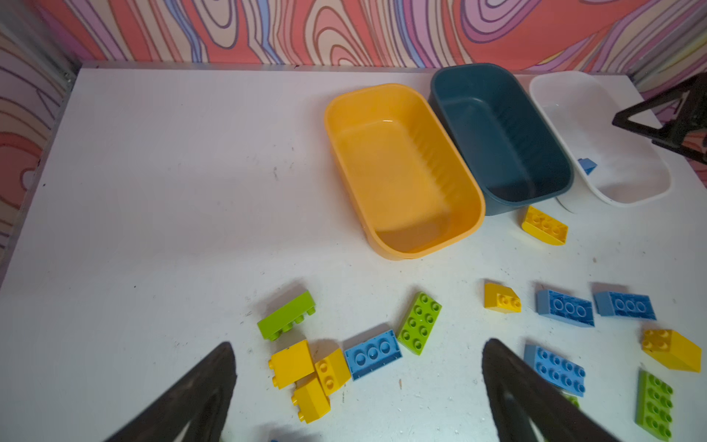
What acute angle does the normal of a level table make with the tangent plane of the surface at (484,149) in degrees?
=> 89
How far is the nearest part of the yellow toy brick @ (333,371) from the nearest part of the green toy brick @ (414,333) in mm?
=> 67
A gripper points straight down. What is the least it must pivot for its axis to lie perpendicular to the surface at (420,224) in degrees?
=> 0
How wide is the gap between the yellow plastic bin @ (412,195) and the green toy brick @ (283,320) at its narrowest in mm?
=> 88
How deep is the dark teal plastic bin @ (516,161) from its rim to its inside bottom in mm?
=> 64
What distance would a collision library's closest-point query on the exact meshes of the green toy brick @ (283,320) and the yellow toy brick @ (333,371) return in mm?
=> 44
